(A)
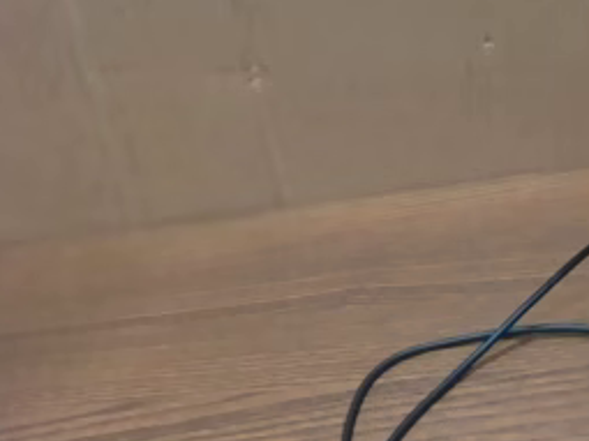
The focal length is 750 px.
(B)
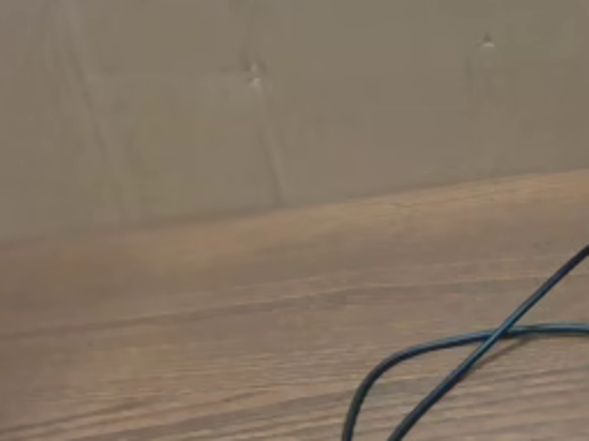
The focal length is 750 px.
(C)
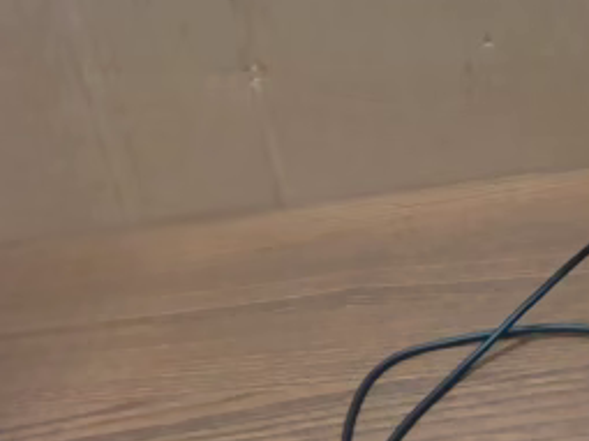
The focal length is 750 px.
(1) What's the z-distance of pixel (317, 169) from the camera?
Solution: ~64.9 cm.
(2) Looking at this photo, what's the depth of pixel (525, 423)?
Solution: ~35.7 cm.
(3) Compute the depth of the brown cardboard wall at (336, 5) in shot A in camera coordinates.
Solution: ~58.7 cm.
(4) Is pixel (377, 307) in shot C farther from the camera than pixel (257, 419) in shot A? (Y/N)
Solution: Y.
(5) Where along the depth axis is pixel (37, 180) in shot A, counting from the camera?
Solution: ~71.1 cm.
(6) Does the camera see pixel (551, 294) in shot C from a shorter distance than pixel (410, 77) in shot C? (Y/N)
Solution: Y.
